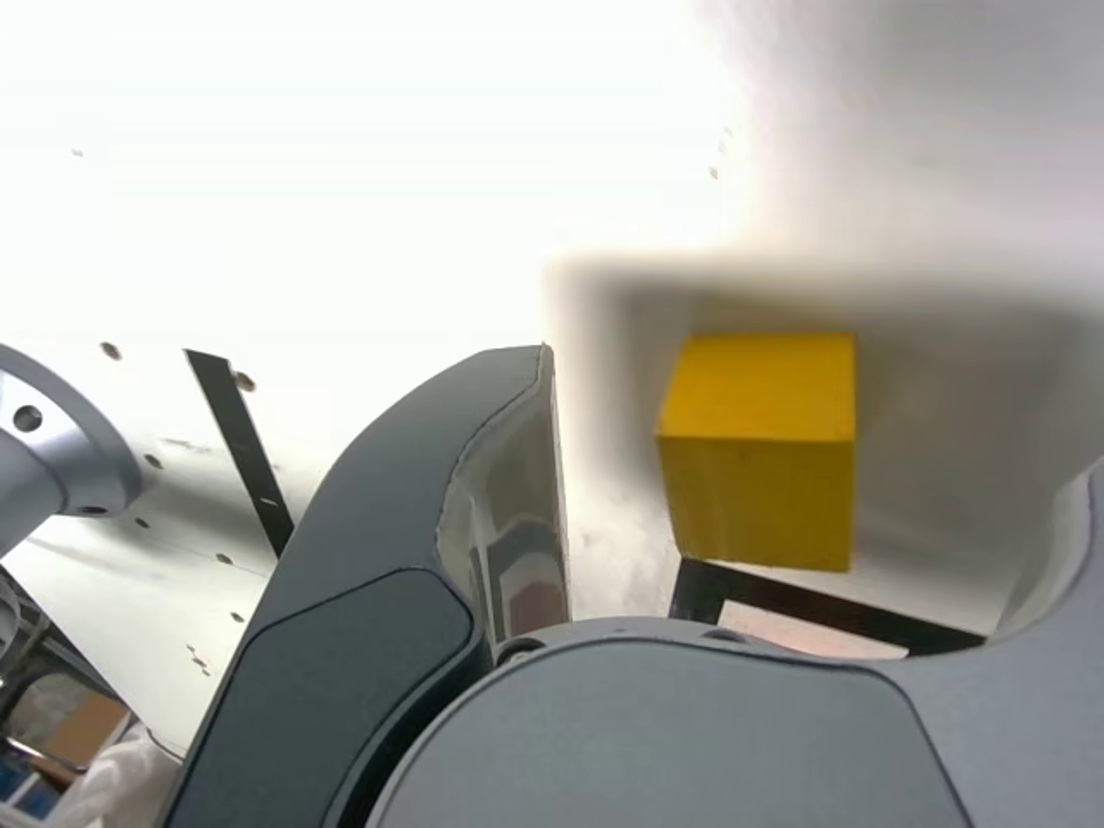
Measure the yellow cube located at [756, 421] for me, longest side.
Answer: 5.5 cm
I'm wondering whether the yellow cube located at [756, 421] is less wide than 6 cm.
Answer: yep
Please tell me the depth of the yellow cube located at [756, 421] as seen from the camera.
Answer: 14.2 cm
